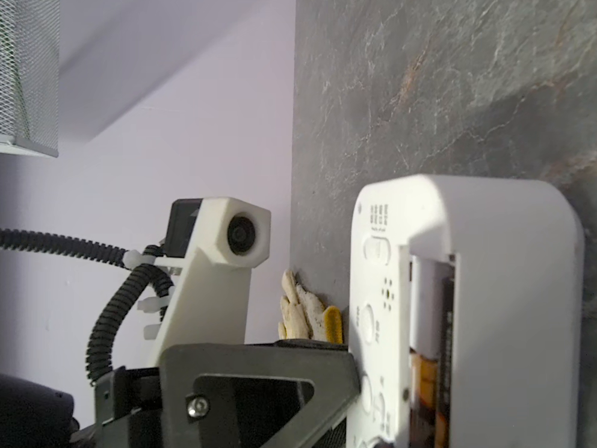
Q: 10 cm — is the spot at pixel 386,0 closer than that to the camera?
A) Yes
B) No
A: B) No
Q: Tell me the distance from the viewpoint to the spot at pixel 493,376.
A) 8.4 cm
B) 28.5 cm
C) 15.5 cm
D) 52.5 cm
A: A) 8.4 cm
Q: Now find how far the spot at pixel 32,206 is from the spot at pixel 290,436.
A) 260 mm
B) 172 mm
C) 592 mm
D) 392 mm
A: C) 592 mm
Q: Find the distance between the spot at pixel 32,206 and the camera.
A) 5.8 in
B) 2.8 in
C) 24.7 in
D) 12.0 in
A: C) 24.7 in
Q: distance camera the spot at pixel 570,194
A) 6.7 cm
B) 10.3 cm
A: B) 10.3 cm
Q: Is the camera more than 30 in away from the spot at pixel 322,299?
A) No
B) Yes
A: A) No
